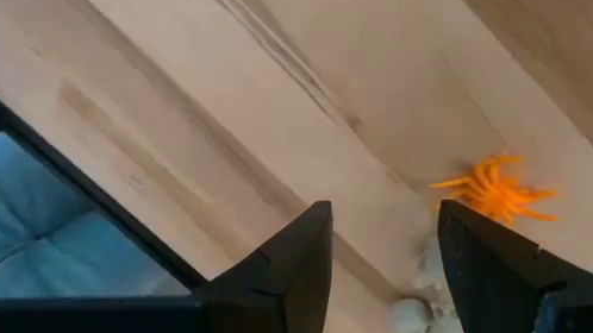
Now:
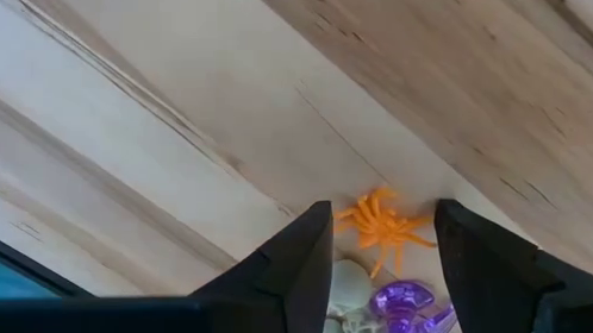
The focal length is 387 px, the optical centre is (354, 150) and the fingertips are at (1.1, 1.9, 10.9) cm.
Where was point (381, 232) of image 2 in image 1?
[496, 202]
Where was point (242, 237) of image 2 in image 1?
[346, 199]
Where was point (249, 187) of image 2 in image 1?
[361, 148]
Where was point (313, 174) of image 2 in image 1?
[435, 139]
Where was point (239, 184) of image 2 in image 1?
[352, 145]
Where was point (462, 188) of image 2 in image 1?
out of view
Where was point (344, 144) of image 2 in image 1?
[475, 108]
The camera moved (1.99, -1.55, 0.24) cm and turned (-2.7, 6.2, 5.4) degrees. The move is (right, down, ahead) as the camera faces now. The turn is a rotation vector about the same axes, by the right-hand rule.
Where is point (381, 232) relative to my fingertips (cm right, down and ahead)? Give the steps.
In image 1: (496, 202)
Lens distortion: small
With the camera's turn undone = (496, 202) rotated by (2.7, -6.2, -5.4) degrees = (453, 171)
Parallax in x = 453 - 381 = 72 px
Pixels from centre = 453 - 354 = 99 px
Depth = (focal length * move right - pixels from centre * move ahead) / parallax = (387 * 1.99 - 99 * 0.24) / 72 = (770.13 - 23.76) / 72 = 746.37 / 72 = 10.4 cm
Right of the camera = (x - centre x) * depth / focal length = (381 - 354) * 10.4 / 387 = 0.7 cm
Down from the camera = (y - centre y) * depth / focal length = (232 - 150) * 10.4 / 387 = 2.2 cm
From the fingertips = (right, down, depth) - fingertips = (0.7, 2.2, 10.4) - (1.1, 1.9, 10.9) = (-0.4, 0.3, -0.5) cm
Would closing now pinch that exact spot? yes
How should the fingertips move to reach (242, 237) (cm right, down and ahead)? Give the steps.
In image 1: (346, 199)
Lens distortion: small
With the camera's turn undone = (346, 199) rotated by (2.7, -6.2, -5.4) degrees = (308, 183)
Parallax in x = 308 - 242 = 66 px
Pixels from centre = 308 - 354 = -46 px
Depth = (focal length * move right - pixels from centre * move ahead) / parallax = (387 * 1.99 - (-46) * 0.24) / 66 = (770.13 - (-11.04)) / 66 = 781.17 / 66 = 11.8 cm
Right of the camera = (x - centre x) * depth / focal length = (242 - 354) * 11.8 / 387 = -3.4 cm
Down from the camera = (y - centre y) * depth / focal length = (237 - 150) * 11.8 / 387 = 2.7 cm
From the fingertips = (right, down, depth) - fingertips = (-3.4, 2.7, 11.8) - (1.1, 1.9, 10.9) = (-4.5, 0.8, 0.9) cm
Would closing now pinch that exact spot? maybe
